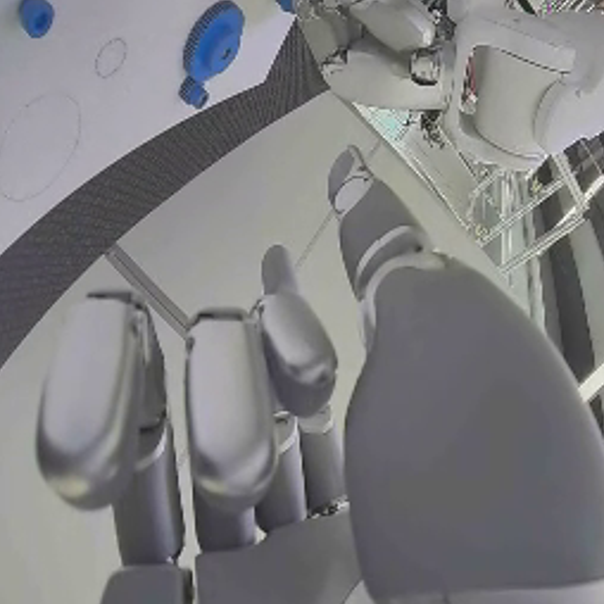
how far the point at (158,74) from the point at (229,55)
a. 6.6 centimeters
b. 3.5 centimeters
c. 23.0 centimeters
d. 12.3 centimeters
a
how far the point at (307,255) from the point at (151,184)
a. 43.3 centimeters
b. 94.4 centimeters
b
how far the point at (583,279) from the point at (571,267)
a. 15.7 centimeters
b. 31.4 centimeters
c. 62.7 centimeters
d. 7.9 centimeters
a
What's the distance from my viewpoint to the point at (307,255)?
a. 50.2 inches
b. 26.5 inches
a
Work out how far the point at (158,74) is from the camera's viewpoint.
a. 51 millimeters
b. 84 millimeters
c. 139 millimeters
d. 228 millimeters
d
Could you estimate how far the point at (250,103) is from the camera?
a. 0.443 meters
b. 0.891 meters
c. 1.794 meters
a
